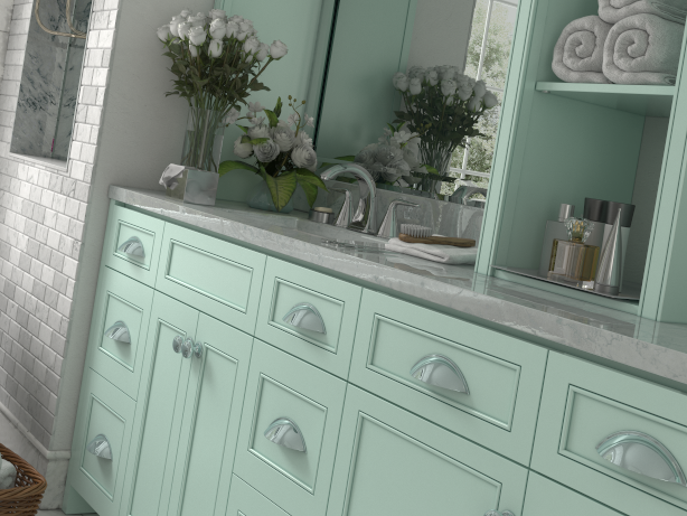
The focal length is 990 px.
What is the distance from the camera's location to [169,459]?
2.85 meters

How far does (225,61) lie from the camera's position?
3.18 m

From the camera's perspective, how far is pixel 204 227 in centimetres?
279

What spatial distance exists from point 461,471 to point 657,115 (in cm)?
106

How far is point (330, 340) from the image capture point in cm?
229

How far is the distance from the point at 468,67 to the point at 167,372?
129cm

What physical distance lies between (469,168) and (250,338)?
35.2 inches

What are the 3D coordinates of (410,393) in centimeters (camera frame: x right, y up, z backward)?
(13, -27, -206)

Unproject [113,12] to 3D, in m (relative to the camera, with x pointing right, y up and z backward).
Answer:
(-0.78, 0.83, -3.28)

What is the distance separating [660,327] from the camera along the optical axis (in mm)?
1854

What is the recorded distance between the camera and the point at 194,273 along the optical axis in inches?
112

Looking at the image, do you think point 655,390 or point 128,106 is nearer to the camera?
point 655,390

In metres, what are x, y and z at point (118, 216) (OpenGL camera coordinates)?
(-0.76, 0.14, -3.29)

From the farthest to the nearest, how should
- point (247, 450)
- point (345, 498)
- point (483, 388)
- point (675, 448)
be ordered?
point (247, 450) > point (345, 498) > point (483, 388) > point (675, 448)

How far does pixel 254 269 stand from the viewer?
257cm

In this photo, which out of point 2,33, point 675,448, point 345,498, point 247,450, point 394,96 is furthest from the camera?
point 2,33

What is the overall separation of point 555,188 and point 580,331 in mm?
723

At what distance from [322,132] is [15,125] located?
4.50 feet

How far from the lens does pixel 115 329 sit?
3169 mm

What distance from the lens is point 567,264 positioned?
12600mm

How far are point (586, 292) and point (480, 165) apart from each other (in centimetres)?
94

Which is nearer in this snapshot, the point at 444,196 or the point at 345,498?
the point at 345,498

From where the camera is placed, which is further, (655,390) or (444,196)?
(444,196)
